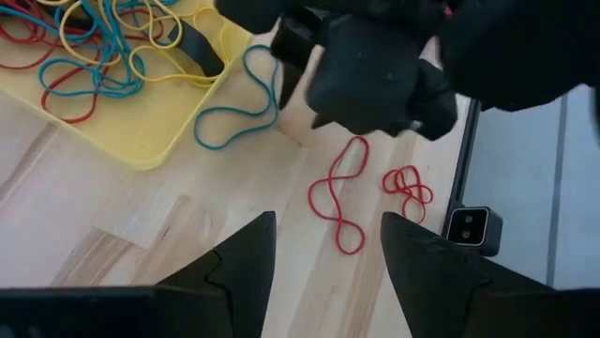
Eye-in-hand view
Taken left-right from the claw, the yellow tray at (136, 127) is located 14.3 cm to the left.
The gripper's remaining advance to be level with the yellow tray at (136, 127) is 14.0 cm.
